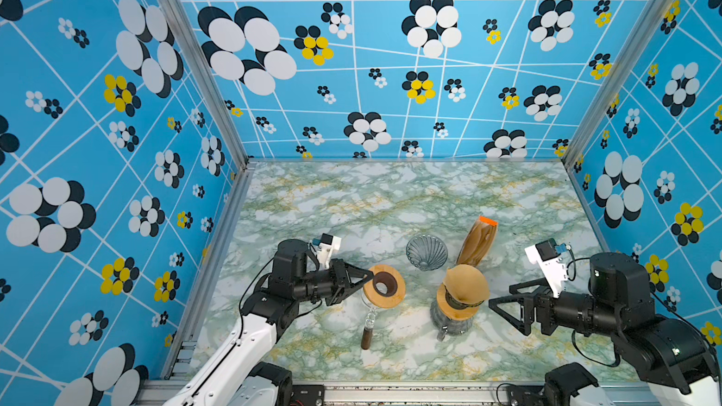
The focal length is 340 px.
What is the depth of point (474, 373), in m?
0.796
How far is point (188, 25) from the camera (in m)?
0.893
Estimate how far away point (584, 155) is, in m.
1.177
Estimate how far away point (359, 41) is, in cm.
94.0
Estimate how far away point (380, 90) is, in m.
1.058
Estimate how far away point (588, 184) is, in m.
1.166
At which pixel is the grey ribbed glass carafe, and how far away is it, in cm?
(446, 324), 79.2 cm
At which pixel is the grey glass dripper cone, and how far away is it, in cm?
(425, 252), 95.2 cm
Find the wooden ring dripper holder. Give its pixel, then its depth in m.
(456, 312), 0.781 m
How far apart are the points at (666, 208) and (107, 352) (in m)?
1.290
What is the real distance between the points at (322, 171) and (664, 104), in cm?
98.9
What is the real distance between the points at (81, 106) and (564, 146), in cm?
133.8
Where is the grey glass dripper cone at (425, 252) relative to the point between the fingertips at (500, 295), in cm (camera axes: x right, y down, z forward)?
-10.4, -2.6, 31.0
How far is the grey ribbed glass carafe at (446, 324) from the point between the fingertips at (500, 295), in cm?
20.2
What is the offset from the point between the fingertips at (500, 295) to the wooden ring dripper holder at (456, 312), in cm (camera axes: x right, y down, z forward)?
-5.4, 8.0, 13.8
